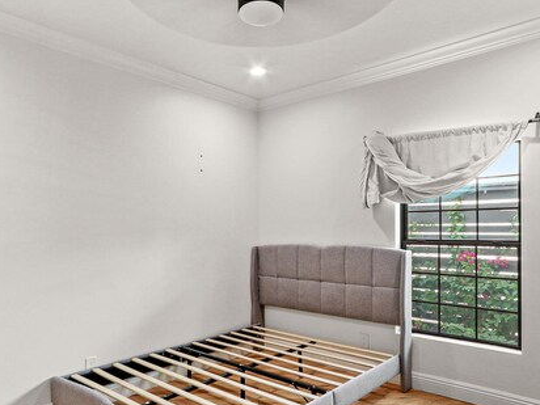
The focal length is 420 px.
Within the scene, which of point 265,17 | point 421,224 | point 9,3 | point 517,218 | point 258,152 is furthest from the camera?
point 258,152

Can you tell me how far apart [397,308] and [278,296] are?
3.78 feet

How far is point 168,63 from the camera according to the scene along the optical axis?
3472 millimetres

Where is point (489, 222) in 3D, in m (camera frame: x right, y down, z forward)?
(1.90, 0.18, 3.75)

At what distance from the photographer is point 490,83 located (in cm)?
309

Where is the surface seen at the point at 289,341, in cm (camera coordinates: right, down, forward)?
(16, 120, 361)

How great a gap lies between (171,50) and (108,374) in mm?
2376

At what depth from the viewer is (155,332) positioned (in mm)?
3389

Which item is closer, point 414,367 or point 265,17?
point 265,17

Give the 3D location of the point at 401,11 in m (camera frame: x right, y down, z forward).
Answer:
(0.80, -1.17, 2.70)

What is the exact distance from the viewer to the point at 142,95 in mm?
3431

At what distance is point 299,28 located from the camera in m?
1.94

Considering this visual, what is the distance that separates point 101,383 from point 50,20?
7.92 ft

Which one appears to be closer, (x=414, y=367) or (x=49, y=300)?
(x=49, y=300)

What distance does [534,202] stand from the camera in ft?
9.37

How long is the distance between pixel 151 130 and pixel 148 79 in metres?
0.41

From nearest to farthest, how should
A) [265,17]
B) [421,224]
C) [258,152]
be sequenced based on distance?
[265,17], [421,224], [258,152]

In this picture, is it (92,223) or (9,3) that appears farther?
(92,223)

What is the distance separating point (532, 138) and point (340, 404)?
6.96ft

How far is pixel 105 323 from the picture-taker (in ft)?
10.1

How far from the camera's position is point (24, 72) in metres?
2.74

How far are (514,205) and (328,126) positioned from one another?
166 centimetres

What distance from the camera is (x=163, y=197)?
354 centimetres
